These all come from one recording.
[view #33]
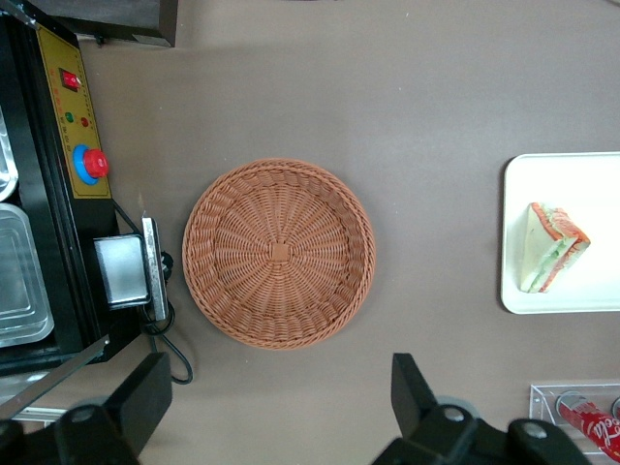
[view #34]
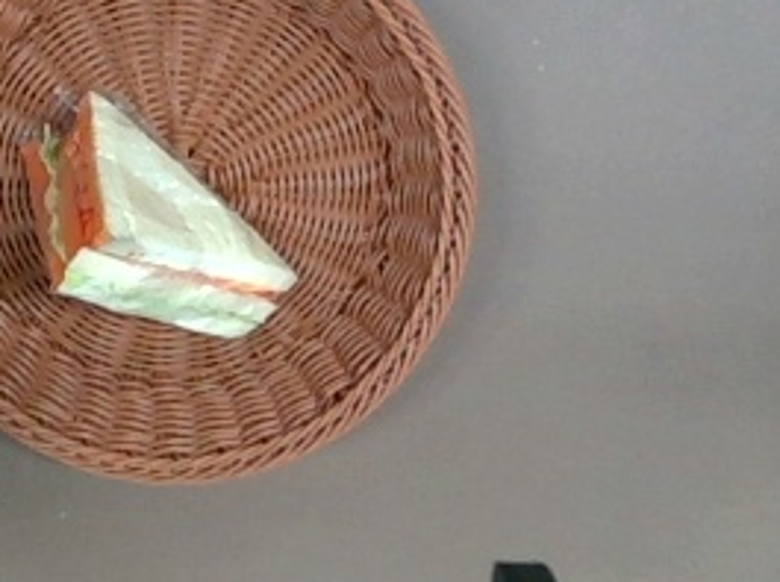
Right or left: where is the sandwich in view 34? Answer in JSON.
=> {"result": "left"}
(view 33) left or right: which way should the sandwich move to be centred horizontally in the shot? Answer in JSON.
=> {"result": "left"}
